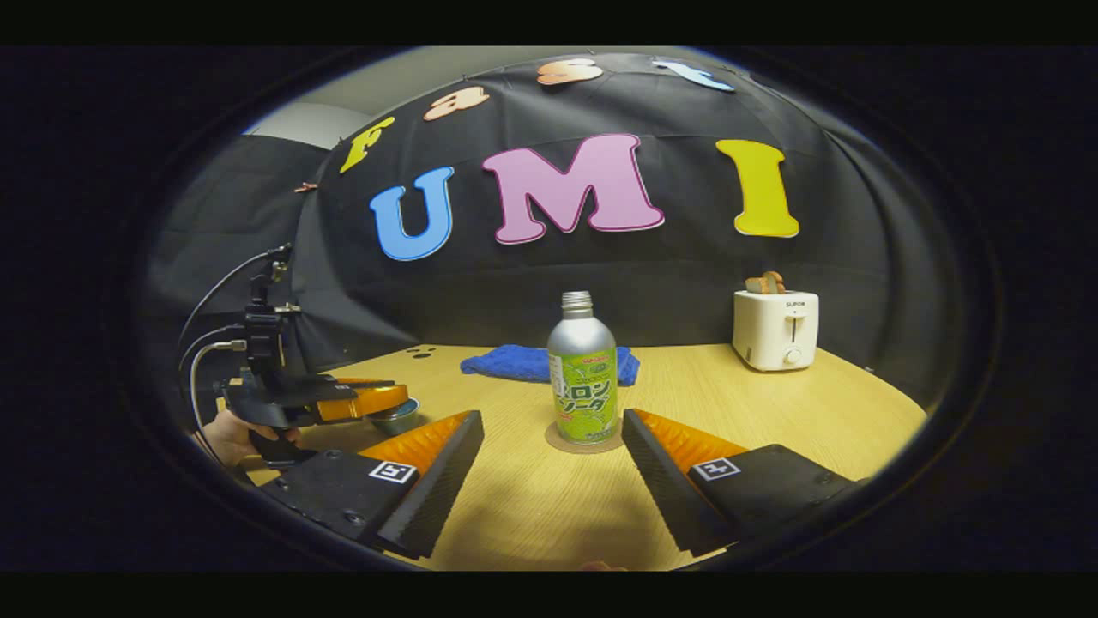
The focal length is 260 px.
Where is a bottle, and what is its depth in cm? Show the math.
Location: (581, 346)
Edges: (550, 369), (616, 366)
Size in pixels = sqrt((616 - 550)^2 + (369 - 366)^2) = 66 px
True size: about 6.4 cm
Distance = focal length * true size / size in pixels = 260 * 6.4 / 66 = 25.2 cm
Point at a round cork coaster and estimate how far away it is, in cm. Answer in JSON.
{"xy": [581, 449], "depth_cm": 24.8}
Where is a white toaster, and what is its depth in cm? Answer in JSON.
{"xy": [768, 333], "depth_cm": 30.8}
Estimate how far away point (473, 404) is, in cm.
37.6
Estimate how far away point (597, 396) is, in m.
0.24
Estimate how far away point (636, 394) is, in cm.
36.8
